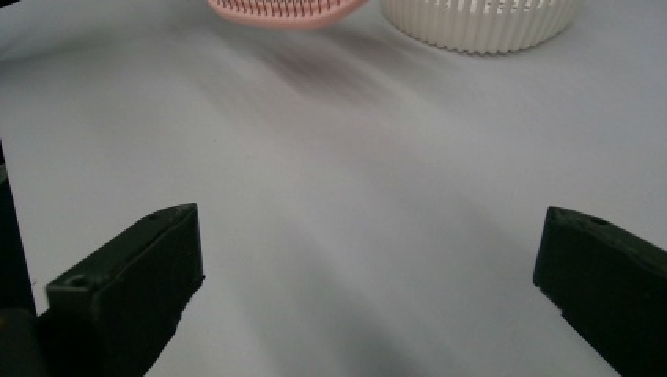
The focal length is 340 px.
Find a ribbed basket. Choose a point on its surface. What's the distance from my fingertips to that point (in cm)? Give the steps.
Where the fingertips would meet: pixel (360, 208), depth ≈ 11.2 cm
Ribbed basket: pixel (485, 27), depth ≈ 21.6 cm
Ahead = object depth - fingertip depth = 21.6 - 11.2 = 10.4 cm
Right of the fingertips ≈ 8.8 cm
Down from the fingertips ≈ -10.9 cm
Total distance = √(ahead² + right² + down²) = √(10.4² + 8.8² + (-10.9)²) = 17.4 cm
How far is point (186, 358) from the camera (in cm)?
14.6
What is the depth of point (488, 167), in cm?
18.2
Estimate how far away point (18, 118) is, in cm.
26.6
